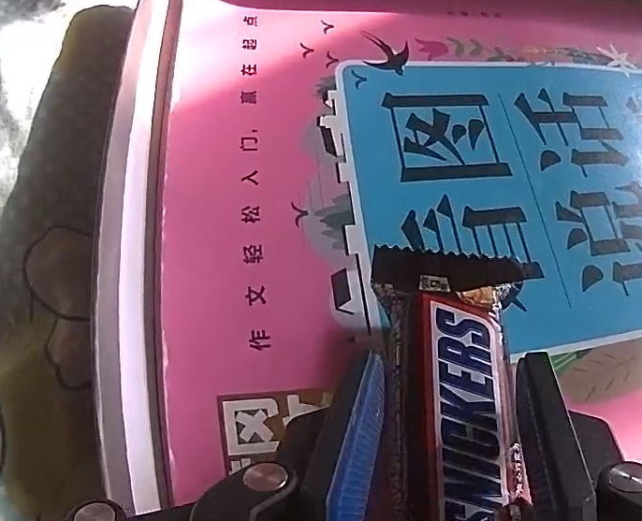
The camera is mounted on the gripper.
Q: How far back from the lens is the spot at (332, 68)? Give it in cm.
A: 19.7 cm
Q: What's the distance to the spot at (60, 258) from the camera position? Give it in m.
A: 0.155 m
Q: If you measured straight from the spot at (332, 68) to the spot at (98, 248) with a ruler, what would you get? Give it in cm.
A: 11.0 cm
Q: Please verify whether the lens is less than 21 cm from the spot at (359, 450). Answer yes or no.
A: Yes
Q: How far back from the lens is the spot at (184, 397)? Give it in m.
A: 0.143 m
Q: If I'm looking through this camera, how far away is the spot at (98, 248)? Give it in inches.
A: 5.1 in
